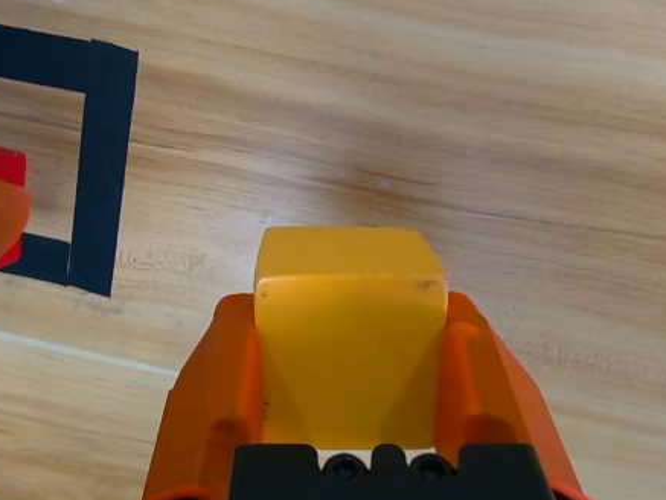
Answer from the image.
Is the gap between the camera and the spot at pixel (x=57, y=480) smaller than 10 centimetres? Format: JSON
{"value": false}
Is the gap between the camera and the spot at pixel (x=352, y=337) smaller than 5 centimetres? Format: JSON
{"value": false}
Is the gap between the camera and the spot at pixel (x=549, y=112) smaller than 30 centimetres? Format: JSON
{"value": true}
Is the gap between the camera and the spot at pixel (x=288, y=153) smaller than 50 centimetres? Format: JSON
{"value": true}
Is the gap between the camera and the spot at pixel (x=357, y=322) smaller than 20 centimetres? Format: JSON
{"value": true}
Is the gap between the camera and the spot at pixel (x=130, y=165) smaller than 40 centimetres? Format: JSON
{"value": true}
